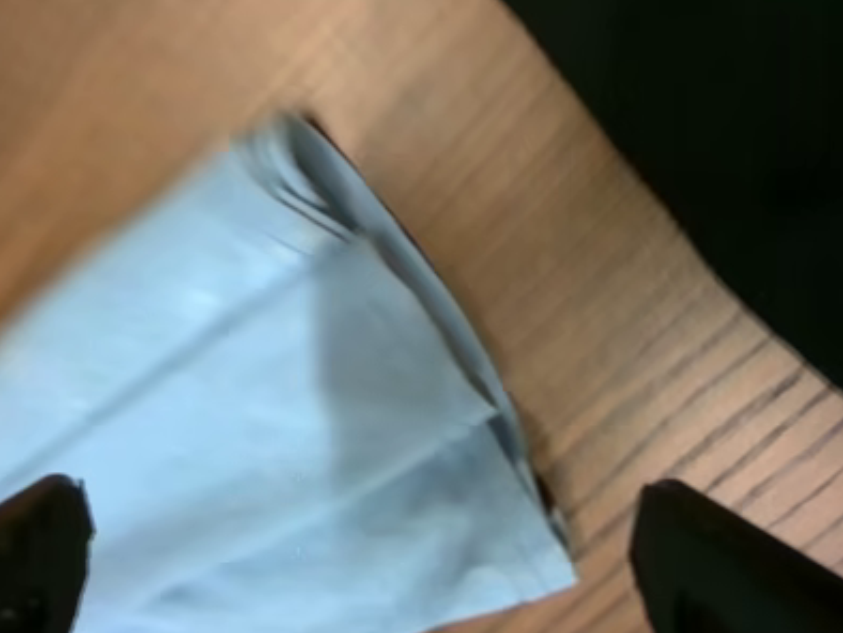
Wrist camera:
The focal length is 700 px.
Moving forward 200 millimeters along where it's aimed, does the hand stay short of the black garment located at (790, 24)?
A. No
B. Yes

A.

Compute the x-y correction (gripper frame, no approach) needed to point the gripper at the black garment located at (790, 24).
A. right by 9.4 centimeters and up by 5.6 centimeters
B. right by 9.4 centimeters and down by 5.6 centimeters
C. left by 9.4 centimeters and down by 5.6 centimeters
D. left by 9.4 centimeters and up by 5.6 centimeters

A.

